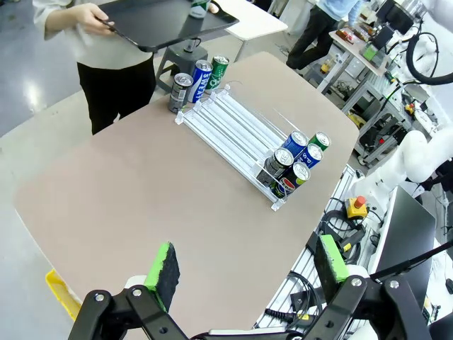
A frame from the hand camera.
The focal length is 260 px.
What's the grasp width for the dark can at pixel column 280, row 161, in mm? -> 55 millimetres.
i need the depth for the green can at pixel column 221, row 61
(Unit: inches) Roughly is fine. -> 29 inches.
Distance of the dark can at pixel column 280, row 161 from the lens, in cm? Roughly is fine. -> 60 centimetres.
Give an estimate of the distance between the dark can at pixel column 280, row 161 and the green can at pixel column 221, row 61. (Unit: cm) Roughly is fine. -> 36 centimetres.
